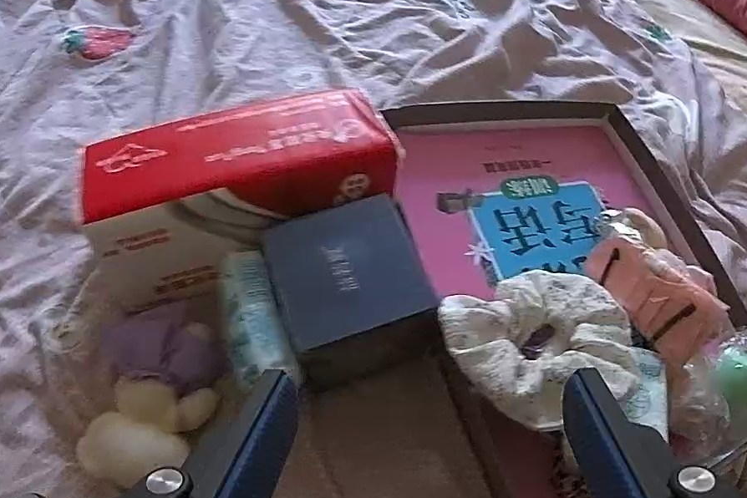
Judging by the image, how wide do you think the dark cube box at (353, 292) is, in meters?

The dark cube box at (353, 292) measures 0.074 m across.

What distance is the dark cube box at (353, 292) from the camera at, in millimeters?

The distance from the camera to the dark cube box at (353, 292) is 247 mm.

